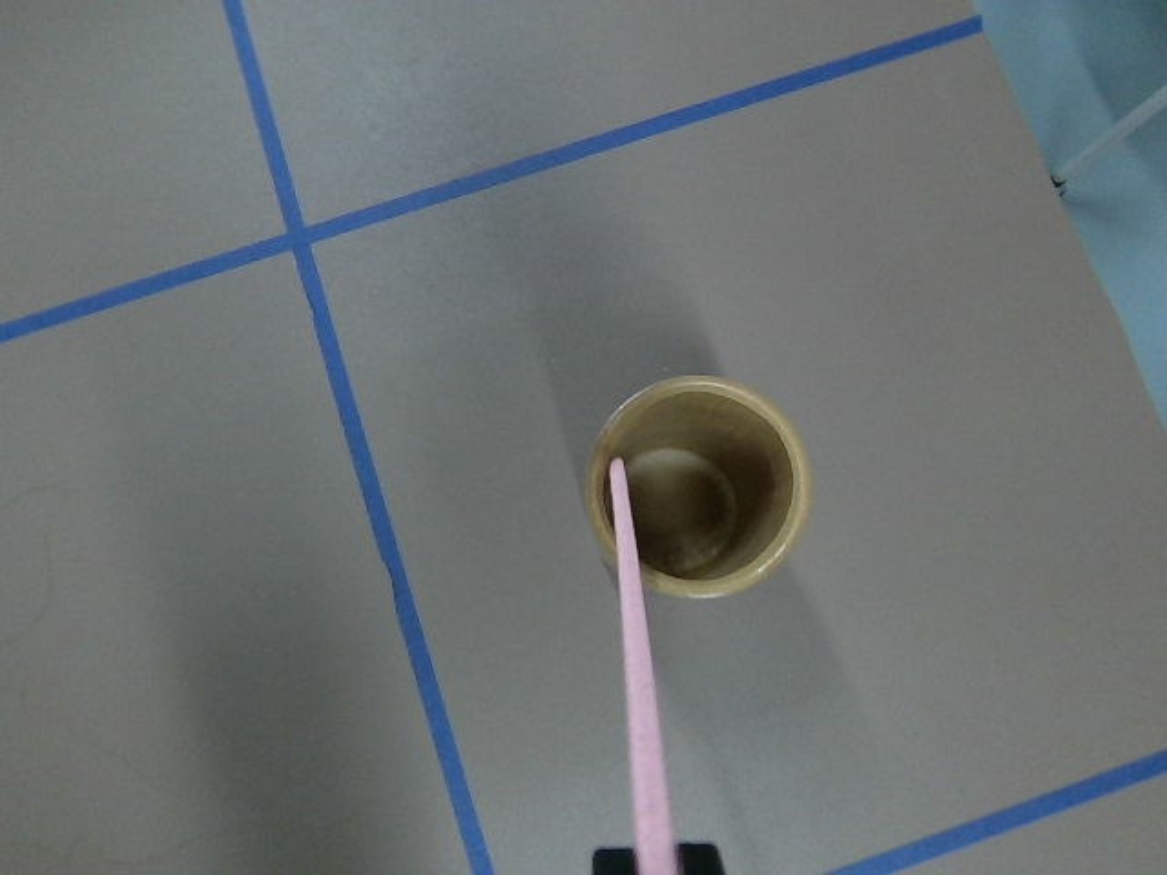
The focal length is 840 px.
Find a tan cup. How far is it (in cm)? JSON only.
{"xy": [719, 474], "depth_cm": 41.2}
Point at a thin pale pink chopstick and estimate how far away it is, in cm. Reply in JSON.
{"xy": [646, 748], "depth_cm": 17.2}
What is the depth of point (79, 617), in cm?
43.1
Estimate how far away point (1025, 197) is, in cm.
46.8
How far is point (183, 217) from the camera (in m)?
0.466
